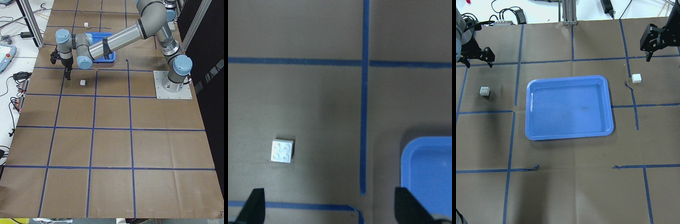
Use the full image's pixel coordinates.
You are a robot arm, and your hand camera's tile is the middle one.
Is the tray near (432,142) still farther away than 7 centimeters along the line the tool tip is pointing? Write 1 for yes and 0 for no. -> 1
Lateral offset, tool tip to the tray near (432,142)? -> right by 16.4 centimeters
